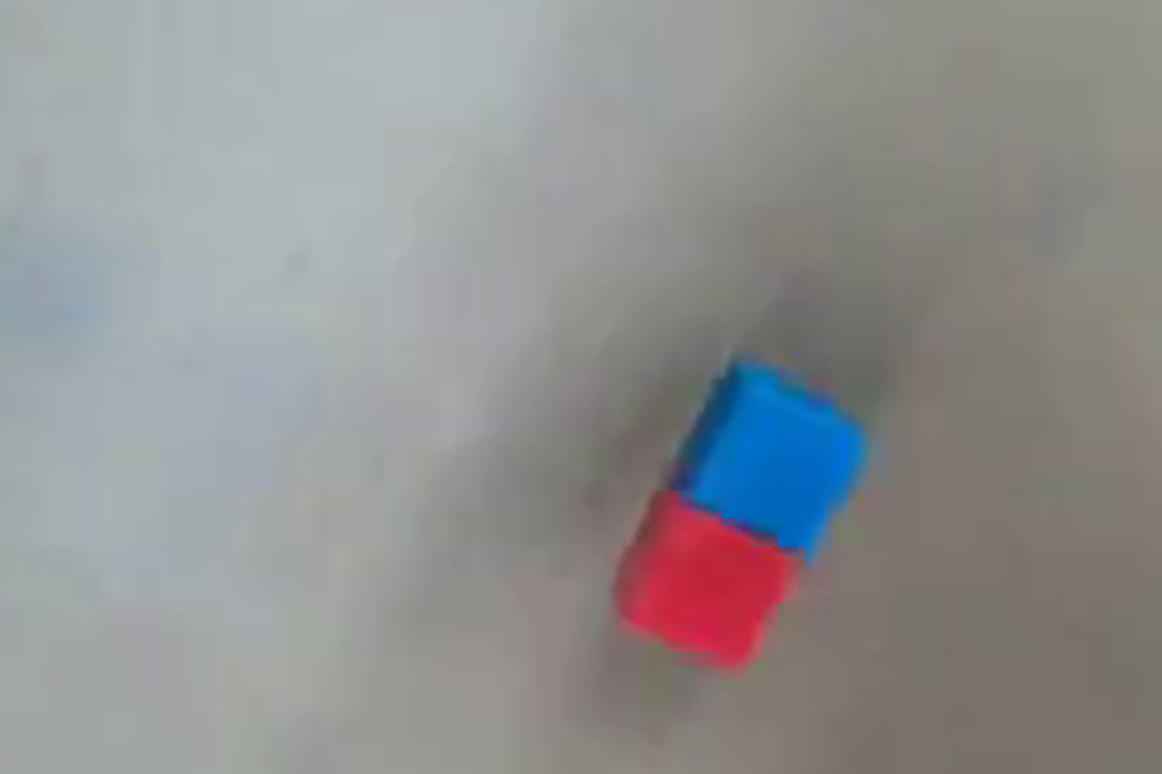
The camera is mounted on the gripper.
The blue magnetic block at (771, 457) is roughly 40 millimetres across.
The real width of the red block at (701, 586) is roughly 38 millimetres.
